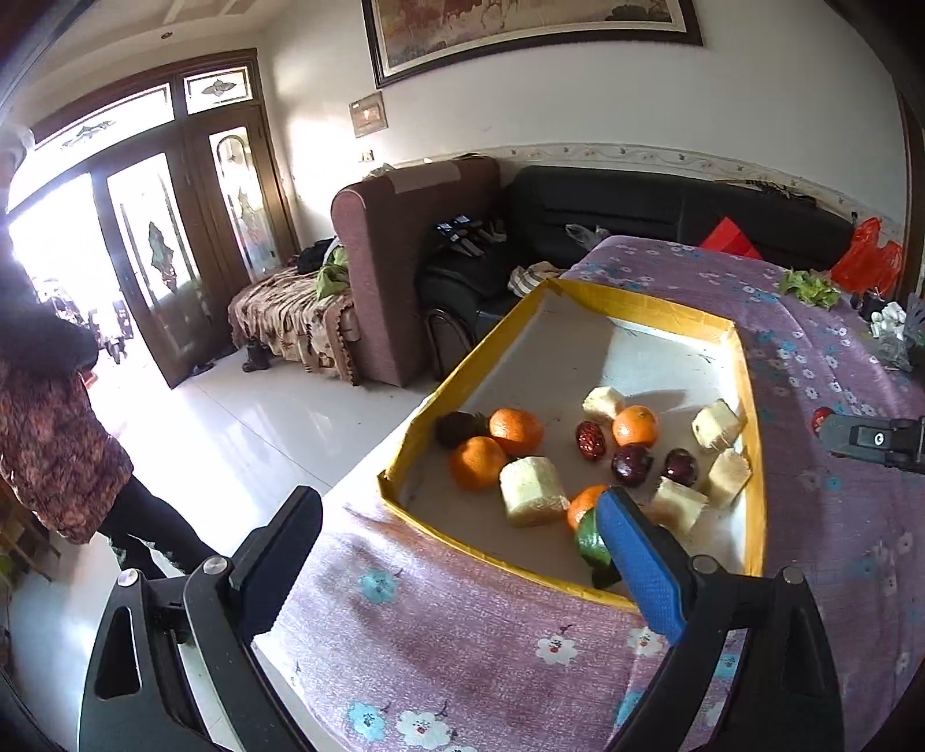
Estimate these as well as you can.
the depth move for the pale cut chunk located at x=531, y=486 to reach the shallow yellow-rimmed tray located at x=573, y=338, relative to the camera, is farther
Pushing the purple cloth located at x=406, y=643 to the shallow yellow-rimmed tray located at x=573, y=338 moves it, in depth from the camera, farther
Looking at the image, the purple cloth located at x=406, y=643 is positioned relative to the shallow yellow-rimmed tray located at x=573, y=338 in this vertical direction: down.
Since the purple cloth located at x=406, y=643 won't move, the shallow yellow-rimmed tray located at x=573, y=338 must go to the left in the image to meet it.
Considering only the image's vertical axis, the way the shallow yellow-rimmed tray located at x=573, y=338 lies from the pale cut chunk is up.
